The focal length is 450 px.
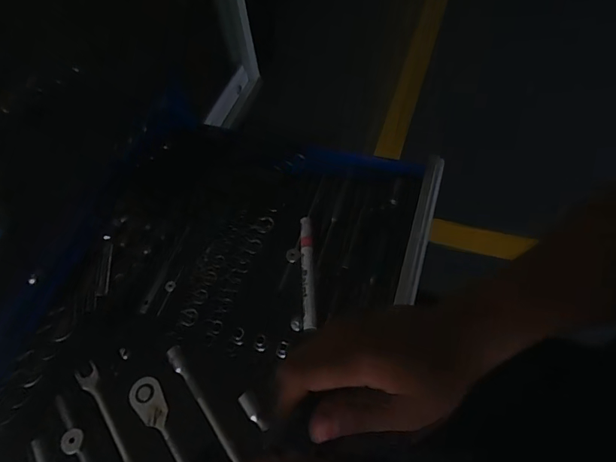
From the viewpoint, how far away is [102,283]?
531 mm

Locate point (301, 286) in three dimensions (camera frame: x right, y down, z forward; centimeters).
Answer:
(-0.8, 6.3, 50.6)

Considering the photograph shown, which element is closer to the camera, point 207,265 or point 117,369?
point 117,369

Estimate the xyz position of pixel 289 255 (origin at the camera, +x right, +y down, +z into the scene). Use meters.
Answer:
(-0.023, 0.030, 0.539)

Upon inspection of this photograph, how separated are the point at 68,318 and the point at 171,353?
0.13 metres

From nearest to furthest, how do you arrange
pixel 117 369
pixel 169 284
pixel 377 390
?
pixel 377 390 → pixel 117 369 → pixel 169 284

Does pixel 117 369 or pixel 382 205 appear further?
pixel 382 205

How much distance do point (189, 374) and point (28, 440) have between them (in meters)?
0.16

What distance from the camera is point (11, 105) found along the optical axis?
579 mm

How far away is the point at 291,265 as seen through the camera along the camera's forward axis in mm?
533

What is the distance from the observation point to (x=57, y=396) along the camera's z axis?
464mm

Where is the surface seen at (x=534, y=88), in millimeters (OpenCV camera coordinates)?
(349, -219, 687)

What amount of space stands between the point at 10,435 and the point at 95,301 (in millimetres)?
150

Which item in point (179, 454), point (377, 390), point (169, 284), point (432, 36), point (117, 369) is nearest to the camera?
point (377, 390)

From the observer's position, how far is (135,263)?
554mm

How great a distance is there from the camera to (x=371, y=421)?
0.26 m

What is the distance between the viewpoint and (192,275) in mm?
537

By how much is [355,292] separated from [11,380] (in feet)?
1.22

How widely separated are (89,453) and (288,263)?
0.28m

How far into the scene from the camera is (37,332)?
0.50 meters

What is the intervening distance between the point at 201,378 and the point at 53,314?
0.630ft

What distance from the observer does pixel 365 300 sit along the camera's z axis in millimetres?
507

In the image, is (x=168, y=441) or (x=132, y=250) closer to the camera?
(x=168, y=441)
